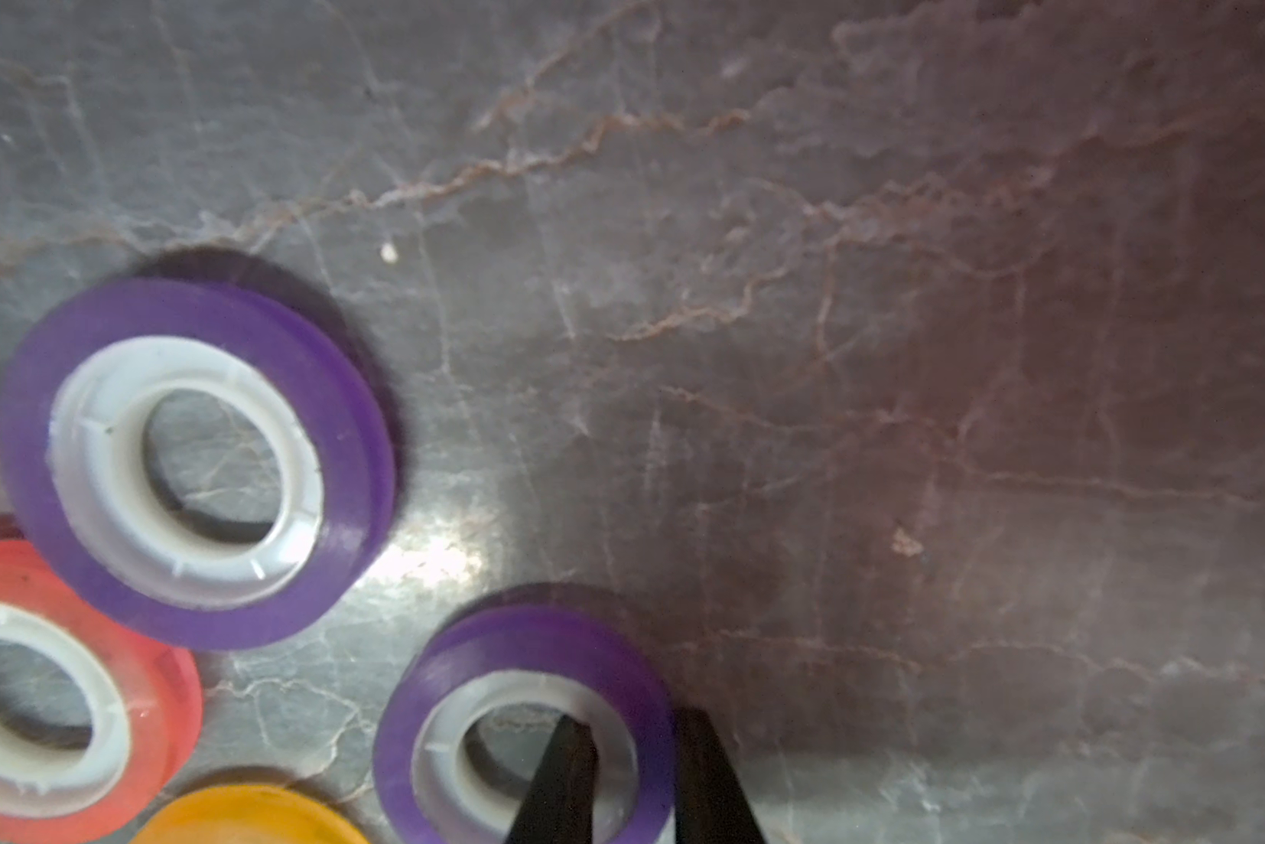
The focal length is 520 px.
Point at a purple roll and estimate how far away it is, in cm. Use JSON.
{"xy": [141, 339], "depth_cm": 7.3}
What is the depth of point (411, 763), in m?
0.09
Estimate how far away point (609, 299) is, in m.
0.08
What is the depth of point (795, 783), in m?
0.10
